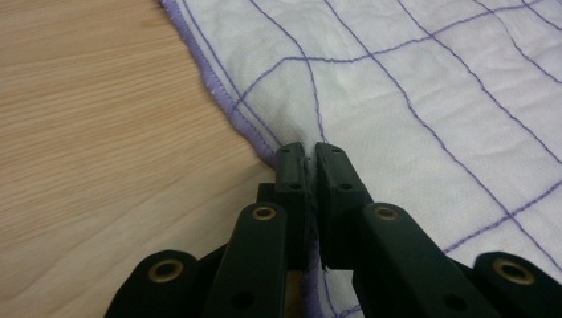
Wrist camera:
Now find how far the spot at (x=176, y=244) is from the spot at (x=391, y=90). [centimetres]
11.9
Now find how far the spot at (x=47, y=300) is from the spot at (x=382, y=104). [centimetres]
14.7
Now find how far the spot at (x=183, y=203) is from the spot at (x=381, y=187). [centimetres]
7.7
